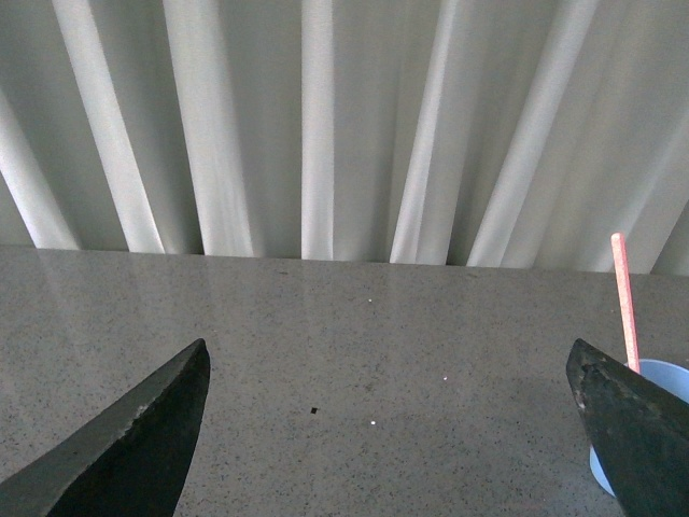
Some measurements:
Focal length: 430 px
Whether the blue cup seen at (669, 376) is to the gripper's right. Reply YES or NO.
YES
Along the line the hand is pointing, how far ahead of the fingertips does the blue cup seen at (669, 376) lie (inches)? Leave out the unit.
6.6
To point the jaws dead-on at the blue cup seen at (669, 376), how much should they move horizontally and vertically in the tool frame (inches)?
9.7 to the right, 6.9 down
